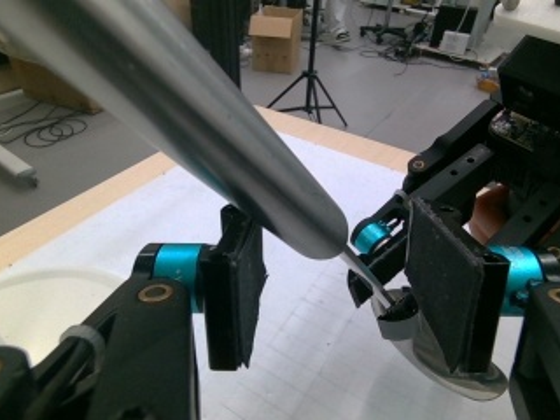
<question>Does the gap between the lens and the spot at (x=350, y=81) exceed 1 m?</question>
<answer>Yep</answer>
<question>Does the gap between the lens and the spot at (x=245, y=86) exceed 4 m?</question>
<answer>Nope</answer>
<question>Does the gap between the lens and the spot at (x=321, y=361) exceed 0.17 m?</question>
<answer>Yep</answer>
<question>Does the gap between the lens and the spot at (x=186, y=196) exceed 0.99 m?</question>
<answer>Nope</answer>
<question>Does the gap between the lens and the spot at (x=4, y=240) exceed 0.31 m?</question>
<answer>Yep</answer>
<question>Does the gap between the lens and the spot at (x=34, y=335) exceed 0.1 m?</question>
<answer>Yep</answer>
